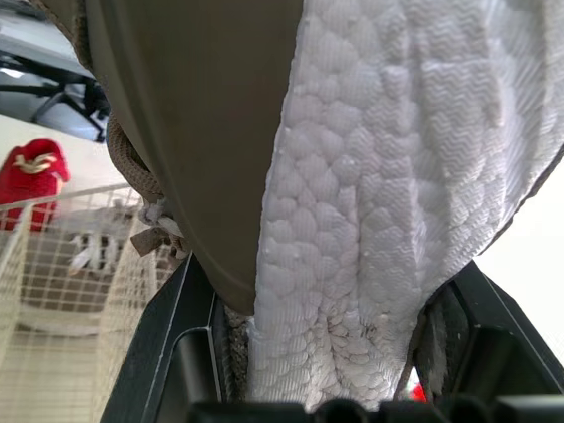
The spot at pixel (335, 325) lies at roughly 7.2 centimetres from the camera.
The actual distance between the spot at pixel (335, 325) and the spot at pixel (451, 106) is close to 4.2 centimetres.
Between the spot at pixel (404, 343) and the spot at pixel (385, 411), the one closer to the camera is the spot at pixel (385, 411).
